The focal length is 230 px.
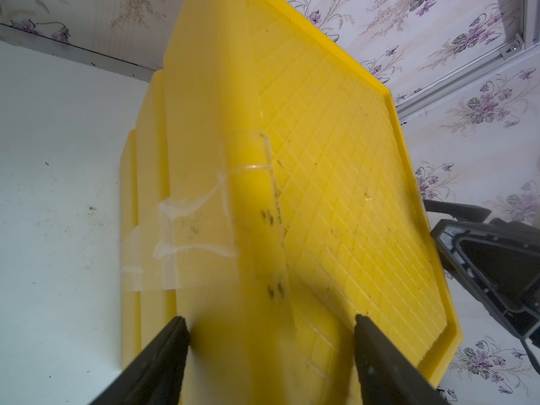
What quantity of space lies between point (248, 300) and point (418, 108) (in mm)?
746

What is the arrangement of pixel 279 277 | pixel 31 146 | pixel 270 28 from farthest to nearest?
1. pixel 31 146
2. pixel 270 28
3. pixel 279 277

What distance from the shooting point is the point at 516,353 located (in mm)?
531

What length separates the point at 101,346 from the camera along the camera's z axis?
0.697 feet

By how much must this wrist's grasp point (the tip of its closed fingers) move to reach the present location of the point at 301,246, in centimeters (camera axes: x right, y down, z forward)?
(1.1, -3.1, 0.5)

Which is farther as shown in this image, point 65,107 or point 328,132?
point 65,107

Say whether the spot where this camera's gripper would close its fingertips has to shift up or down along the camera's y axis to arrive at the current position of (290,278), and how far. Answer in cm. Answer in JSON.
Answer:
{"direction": "up", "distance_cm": 2.0}

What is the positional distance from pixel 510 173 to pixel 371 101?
57.9 centimetres

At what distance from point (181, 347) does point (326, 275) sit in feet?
0.217

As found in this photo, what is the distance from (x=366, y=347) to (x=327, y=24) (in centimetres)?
40.8

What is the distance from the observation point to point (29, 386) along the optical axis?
182mm

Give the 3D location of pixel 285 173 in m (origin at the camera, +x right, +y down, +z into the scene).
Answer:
(0.007, -0.012, 0.104)

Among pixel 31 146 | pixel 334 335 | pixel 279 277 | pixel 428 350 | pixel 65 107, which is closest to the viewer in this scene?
pixel 279 277

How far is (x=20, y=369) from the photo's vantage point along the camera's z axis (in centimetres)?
18.1

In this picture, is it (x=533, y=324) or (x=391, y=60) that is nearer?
(x=533, y=324)

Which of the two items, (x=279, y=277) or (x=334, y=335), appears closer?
(x=279, y=277)

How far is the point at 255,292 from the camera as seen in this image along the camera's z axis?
73 mm

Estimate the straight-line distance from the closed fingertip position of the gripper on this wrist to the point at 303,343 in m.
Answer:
0.013

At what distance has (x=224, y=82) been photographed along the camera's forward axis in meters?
0.087

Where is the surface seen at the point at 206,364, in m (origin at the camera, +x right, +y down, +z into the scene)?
(-0.023, 0.056, 0.085)

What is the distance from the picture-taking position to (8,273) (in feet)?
0.621

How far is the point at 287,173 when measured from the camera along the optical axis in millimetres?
104

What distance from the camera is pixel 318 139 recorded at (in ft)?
0.412

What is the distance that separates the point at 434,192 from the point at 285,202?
2.296ft

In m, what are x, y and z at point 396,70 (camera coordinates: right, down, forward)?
(0.283, -0.277, 0.495)

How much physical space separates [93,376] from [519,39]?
83.6 centimetres

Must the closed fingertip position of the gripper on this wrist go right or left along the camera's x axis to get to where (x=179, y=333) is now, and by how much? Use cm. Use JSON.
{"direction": "left", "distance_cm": 3.7}
